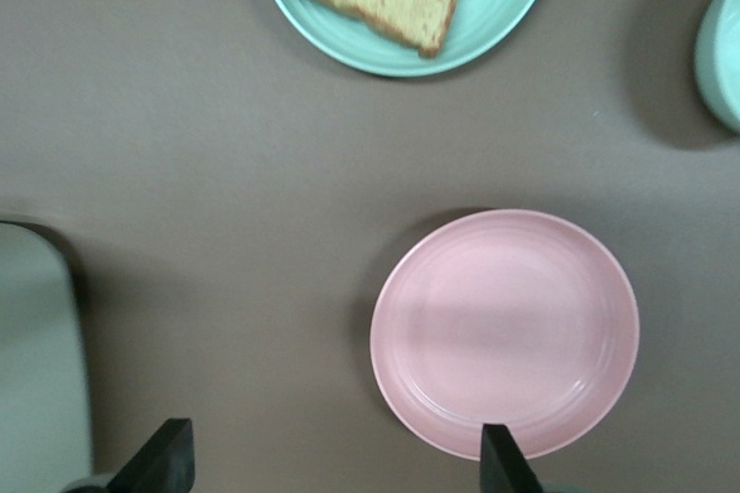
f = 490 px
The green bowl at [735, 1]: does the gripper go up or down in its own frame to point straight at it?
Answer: In the gripper frame, the vertical direction toward the green bowl at [735, 1] is up.
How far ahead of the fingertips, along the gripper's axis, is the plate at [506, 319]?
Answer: In the pointing direction, the distance still to close between the jaws and the plate at [506, 319] is 22.1 centimeters.
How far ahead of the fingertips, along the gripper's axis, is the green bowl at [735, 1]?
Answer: In the pointing direction, the distance still to close between the jaws and the green bowl at [735, 1] is 17.0 centimeters.
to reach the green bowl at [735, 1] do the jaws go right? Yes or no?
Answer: yes
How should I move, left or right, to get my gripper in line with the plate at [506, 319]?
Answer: To bring the tool in line with the plate at [506, 319], nudge it right.
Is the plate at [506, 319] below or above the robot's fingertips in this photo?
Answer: The plate at [506, 319] appears above the robot's fingertips in the photo.
